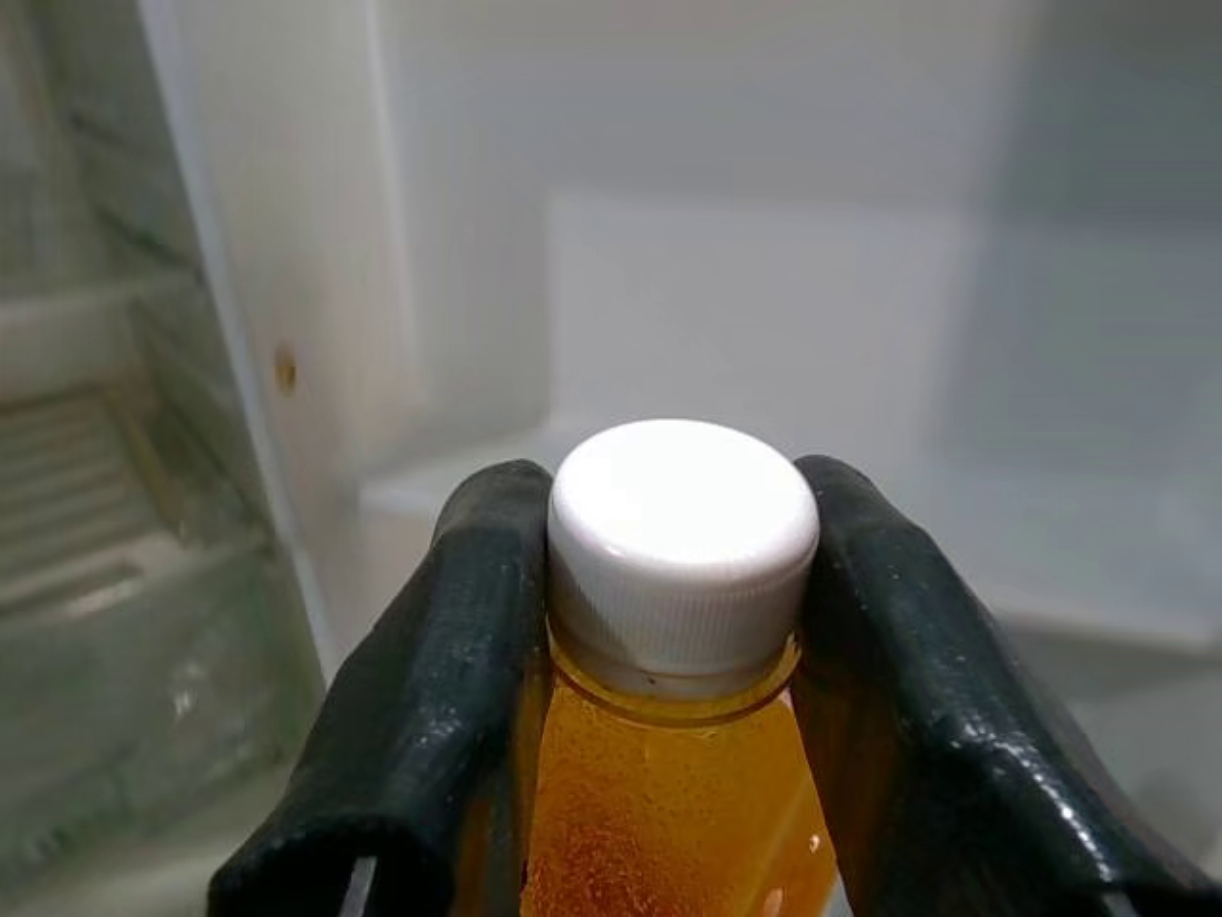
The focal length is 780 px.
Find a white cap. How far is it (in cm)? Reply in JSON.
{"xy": [680, 520], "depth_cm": 7.6}
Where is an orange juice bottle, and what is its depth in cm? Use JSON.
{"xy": [676, 803], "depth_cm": 9.0}
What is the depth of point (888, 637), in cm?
6.4
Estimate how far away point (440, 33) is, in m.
0.263
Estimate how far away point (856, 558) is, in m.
0.073
